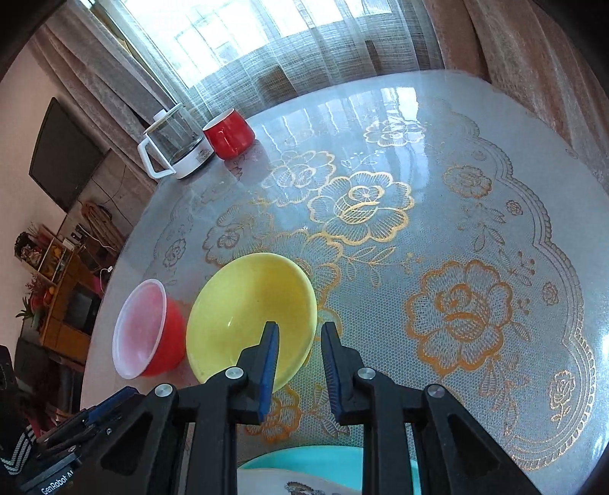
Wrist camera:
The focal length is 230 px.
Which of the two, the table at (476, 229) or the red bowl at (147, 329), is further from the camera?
Looks like the red bowl.
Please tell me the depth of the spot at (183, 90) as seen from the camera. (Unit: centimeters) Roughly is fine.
About 67 cm.
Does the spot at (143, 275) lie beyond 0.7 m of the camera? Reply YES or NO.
NO
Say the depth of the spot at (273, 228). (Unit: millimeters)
264 mm, roughly.
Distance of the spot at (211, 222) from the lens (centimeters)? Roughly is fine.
It's 33 cm away.
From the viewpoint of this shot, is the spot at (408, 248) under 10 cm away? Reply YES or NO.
NO
